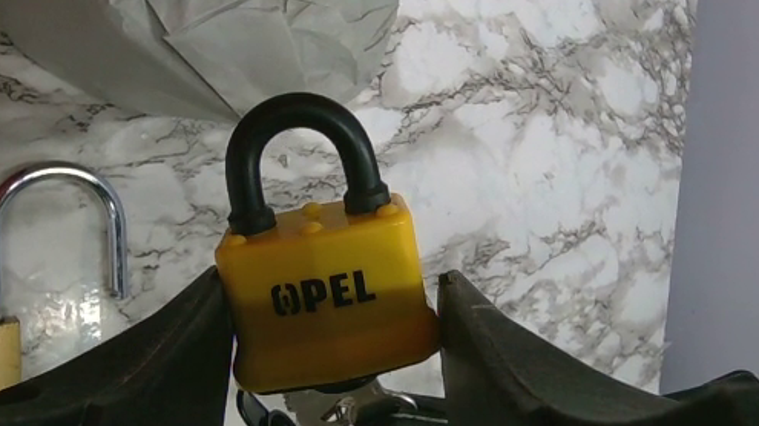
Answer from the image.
What does the padlock at x=324, y=290 measure across in centimeters?
4.1
How long is the padlock at x=324, y=290 from one end to the other in centimeters?
6.2
I need the actual distance from the padlock at x=324, y=290 to the silver shackle at x=51, y=169, not the on-screen one. Report lengths in centimeters.
15.7
Which is closer: the padlock at x=324, y=290, the silver shackle?
padlock
